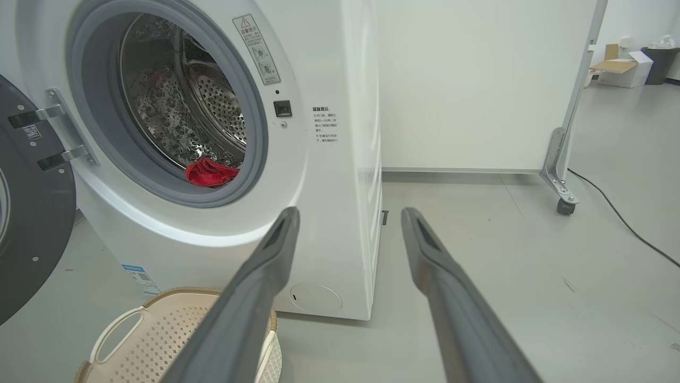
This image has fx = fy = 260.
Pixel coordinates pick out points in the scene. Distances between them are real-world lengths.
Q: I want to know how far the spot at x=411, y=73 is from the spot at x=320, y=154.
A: approx. 67.2 cm
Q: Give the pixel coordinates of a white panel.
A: x=467, y=80
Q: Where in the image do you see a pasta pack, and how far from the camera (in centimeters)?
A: not in view
